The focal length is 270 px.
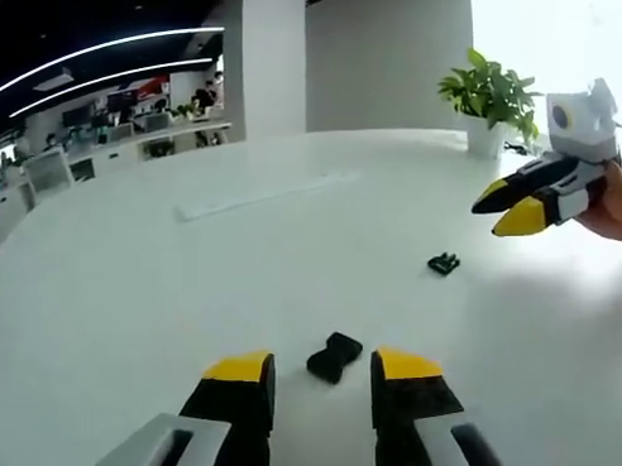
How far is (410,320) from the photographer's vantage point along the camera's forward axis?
0.538ft

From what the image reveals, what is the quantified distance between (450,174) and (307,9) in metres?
3.355

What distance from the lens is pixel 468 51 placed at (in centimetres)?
63.3

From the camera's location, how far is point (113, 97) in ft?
9.734

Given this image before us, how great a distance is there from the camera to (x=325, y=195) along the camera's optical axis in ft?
1.215

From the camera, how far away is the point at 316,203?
1.122 ft

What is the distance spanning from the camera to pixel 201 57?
422.6 centimetres

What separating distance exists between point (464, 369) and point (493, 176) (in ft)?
1.758

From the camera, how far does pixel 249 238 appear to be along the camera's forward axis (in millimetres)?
268

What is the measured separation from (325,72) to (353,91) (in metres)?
0.496

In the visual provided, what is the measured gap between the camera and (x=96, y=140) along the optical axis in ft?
9.260

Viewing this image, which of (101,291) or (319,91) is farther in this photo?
(319,91)

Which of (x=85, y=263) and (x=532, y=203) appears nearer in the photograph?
(x=532, y=203)

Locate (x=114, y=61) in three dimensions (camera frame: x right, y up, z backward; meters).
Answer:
(-3.794, 3.274, -3.238)

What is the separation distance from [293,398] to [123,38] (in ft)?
16.225

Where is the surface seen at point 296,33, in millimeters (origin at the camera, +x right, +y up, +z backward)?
(-141, 1881, -1999)

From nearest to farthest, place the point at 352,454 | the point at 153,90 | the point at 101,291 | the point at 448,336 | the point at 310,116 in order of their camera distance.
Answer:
the point at 352,454
the point at 448,336
the point at 101,291
the point at 310,116
the point at 153,90

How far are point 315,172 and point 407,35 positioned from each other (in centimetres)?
232.3

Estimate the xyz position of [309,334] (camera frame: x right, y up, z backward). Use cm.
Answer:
(-0.1, -6.3, -15.8)

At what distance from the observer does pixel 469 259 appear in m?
0.221

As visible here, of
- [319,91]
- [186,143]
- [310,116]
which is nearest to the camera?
[319,91]

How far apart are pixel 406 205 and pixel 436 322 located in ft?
0.677

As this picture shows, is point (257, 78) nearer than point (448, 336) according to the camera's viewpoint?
No
